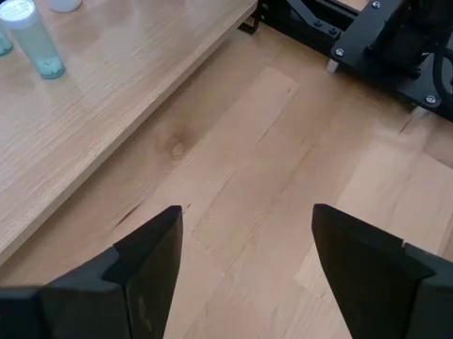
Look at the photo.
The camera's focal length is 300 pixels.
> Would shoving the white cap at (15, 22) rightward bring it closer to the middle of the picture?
yes
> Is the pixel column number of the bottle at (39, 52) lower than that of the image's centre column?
yes
